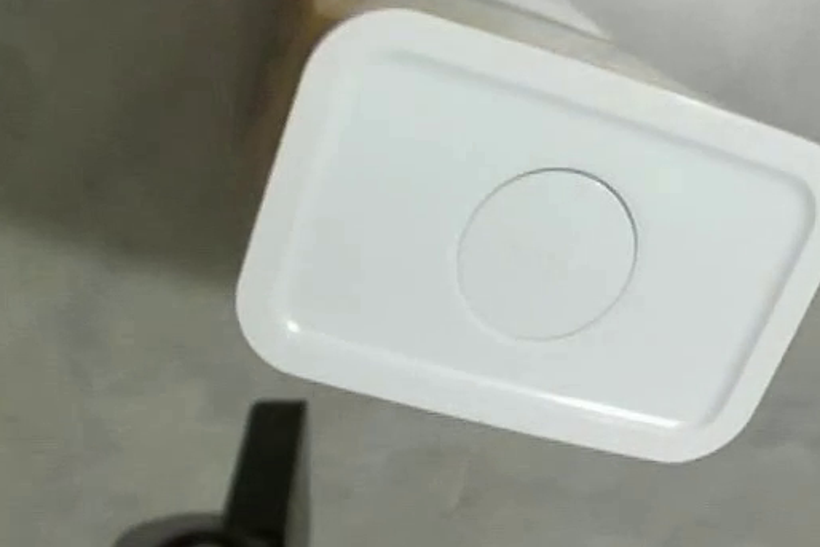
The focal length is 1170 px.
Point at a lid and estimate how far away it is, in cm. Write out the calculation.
Pixel: (547, 254)
Opposite edges: (488, 423), (598, 68)
Span in the image = √((598 - 488)² + (423 - 68)²) = 372 px
Real span ≈ 10.6 cm
Depth = focal length · real span / span in the image = 1170 · 10.6 / 372 = 33.3 cm
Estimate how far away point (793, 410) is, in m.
0.563
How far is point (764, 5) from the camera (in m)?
0.473
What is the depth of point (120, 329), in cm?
48.7
